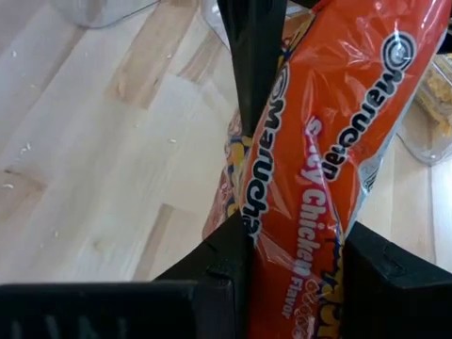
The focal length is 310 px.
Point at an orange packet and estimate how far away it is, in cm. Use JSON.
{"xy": [348, 78], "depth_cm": 7.0}
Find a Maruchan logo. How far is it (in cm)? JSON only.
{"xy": [399, 48], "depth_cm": 7.0}
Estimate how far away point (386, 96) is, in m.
0.07
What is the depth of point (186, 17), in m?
0.34
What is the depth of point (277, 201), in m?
0.07
